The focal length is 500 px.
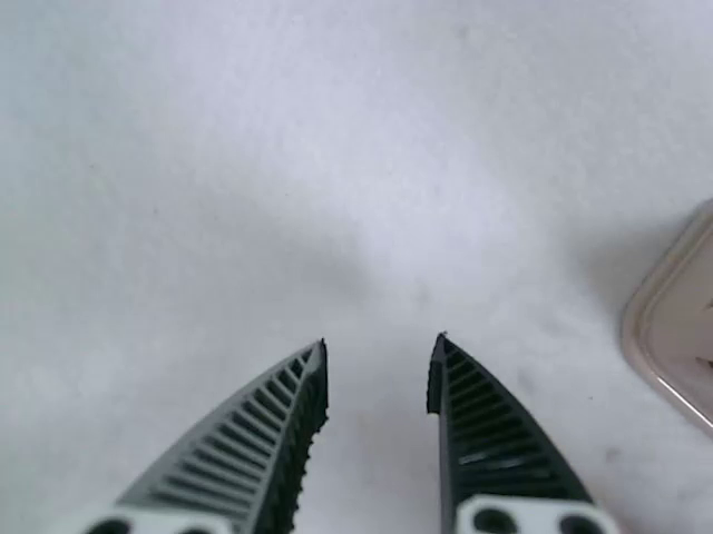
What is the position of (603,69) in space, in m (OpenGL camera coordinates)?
(0.079, 0.063, -0.162)

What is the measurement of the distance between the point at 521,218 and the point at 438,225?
27 mm

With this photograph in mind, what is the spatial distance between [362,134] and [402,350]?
7.1 cm

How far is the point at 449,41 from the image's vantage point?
0.158 m

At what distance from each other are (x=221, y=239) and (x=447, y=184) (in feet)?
0.252

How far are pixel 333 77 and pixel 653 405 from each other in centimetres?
15.0

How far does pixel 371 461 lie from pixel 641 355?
9.3 centimetres

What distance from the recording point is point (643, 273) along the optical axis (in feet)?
0.547

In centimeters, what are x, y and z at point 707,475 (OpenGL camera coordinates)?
(11.7, -7.0, -16.7)

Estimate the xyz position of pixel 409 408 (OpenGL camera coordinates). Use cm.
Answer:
(1.7, -4.5, -16.0)

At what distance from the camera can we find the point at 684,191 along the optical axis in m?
0.166

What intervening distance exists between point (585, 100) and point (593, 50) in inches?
0.64

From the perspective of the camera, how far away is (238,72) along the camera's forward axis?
166 millimetres

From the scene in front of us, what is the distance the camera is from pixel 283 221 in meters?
0.168

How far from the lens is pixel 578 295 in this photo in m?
0.164

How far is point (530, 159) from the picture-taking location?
0.161 meters

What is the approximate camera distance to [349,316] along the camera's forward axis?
15.8 cm

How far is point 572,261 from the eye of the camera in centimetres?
16.3
